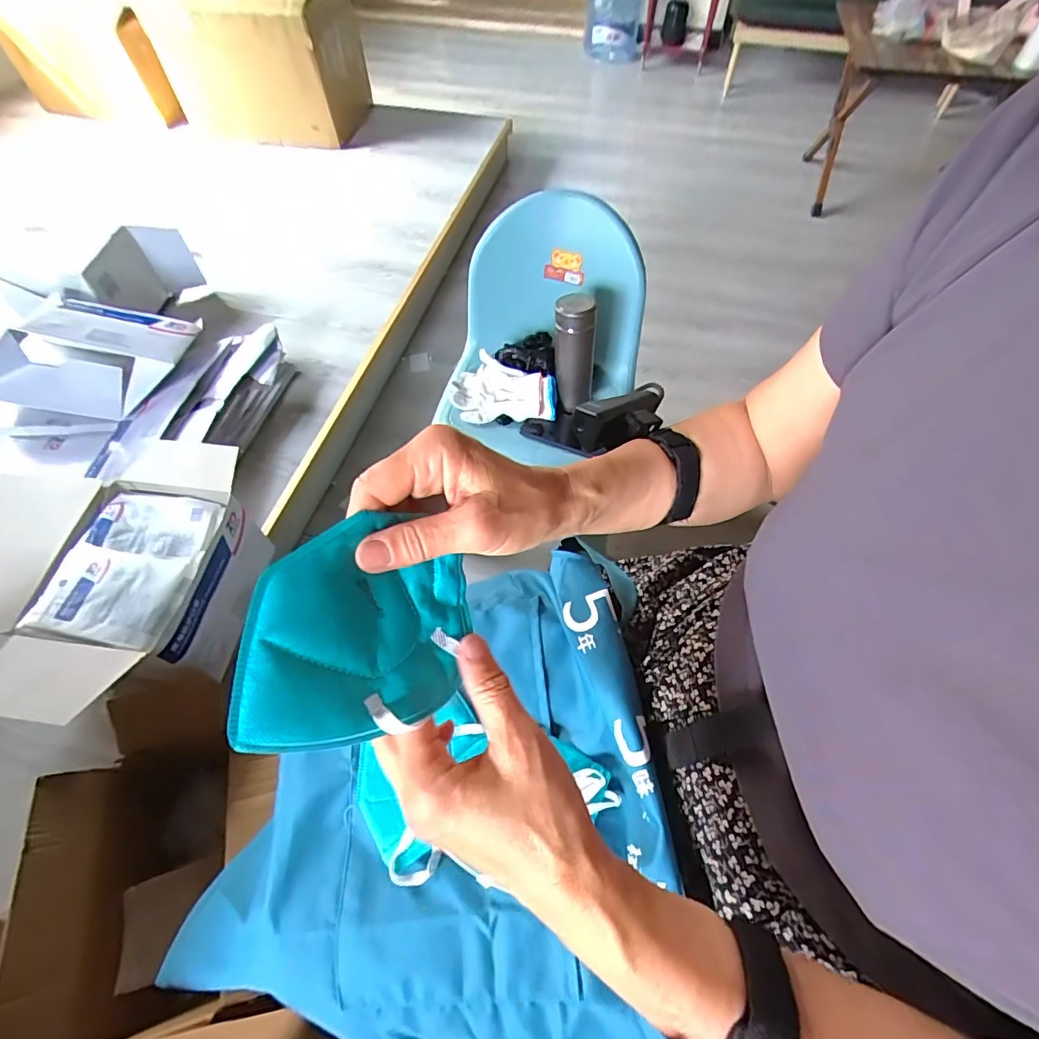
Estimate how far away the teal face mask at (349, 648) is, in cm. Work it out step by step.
Edge pixels: (242, 631), (472, 631)
Actual size ≈ 11.1 cm
Apparent size = 472 − 242 = 230 px
Focal length ≈ 510 px
Distance = focal length × actual size / apparent size = 510 × 11.1 / 230 = 24.6 cm
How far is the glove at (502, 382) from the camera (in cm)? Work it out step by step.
Edge pixels: (448, 386), (555, 386)
Actual size ≈ 18.4 cm
Apparent size = 555 − 448 = 107 px
Distance = focal length × actual size / apparent size = 510 × 18.4 / 107 = 87.7 cm
